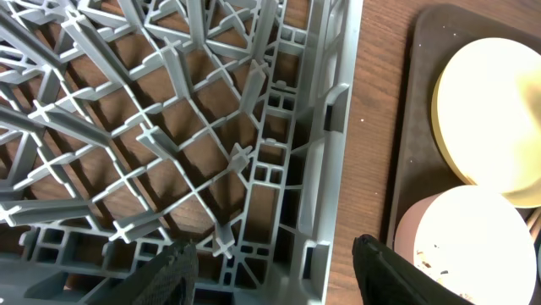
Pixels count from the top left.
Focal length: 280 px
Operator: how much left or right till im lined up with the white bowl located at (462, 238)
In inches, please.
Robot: 7.1in to the right.
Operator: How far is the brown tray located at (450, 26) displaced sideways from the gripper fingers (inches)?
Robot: 8.2in to the right.
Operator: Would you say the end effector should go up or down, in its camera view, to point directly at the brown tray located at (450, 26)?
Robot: Up.
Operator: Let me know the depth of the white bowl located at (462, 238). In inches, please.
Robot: 10.2in.
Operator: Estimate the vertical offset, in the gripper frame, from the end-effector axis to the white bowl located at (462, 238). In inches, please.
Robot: 4.5in down.
